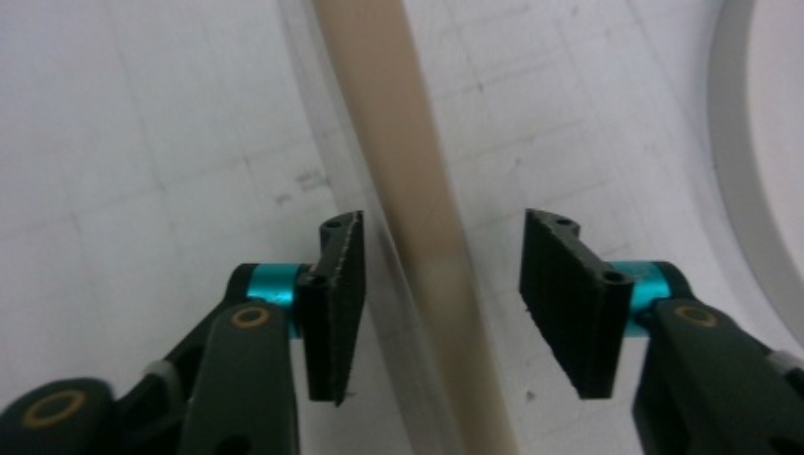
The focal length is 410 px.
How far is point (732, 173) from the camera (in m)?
0.118
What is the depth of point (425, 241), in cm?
11.2
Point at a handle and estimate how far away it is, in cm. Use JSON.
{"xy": [431, 236], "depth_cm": 11.2}
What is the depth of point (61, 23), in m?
0.115
